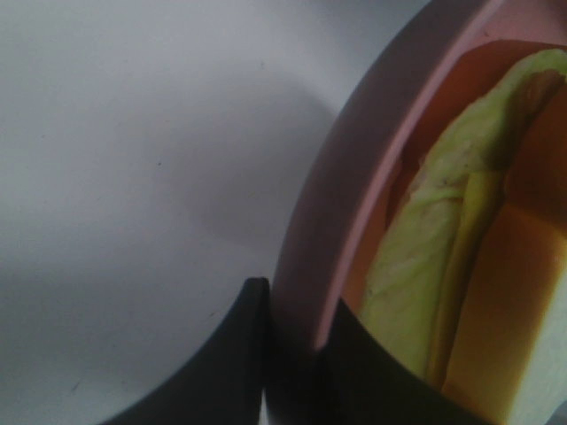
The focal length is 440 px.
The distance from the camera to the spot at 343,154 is 8.3 cm.
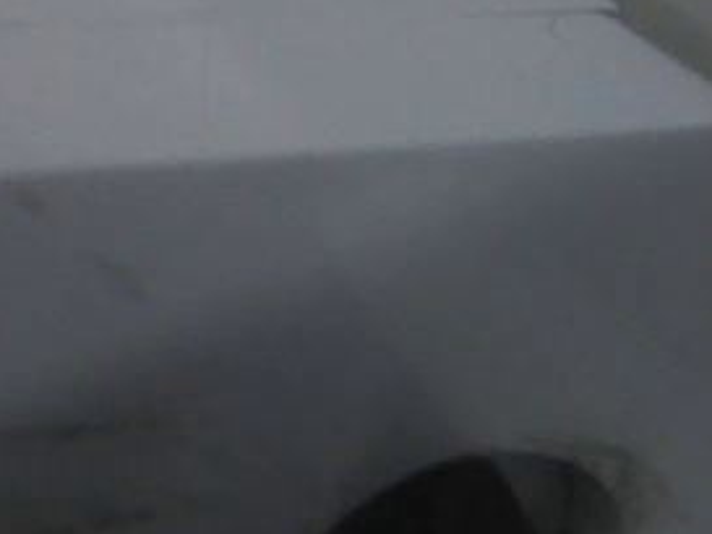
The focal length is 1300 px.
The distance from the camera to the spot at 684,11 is 15.3 cm.
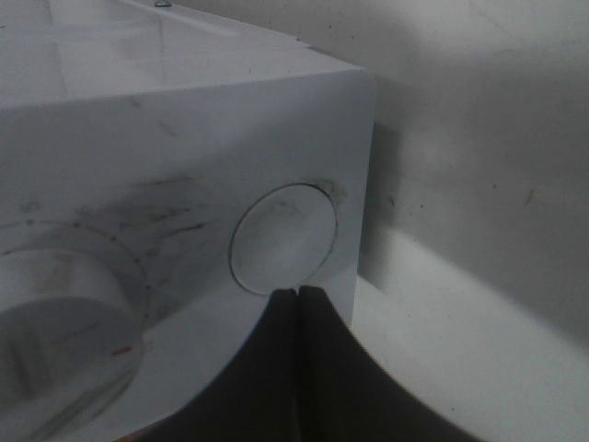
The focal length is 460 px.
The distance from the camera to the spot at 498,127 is 11.5 cm.
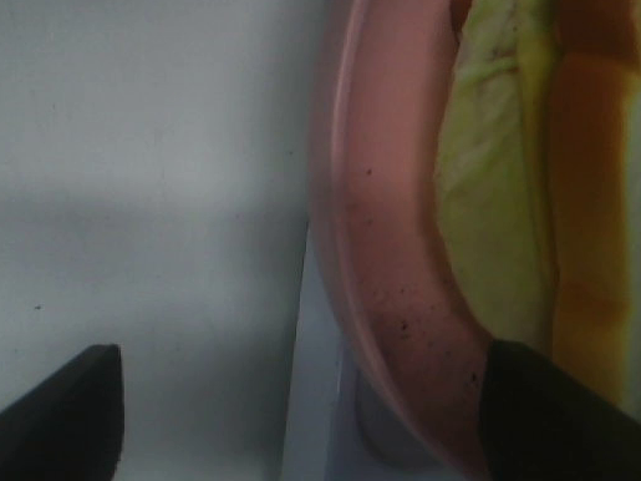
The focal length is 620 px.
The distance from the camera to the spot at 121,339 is 20.8 cm.
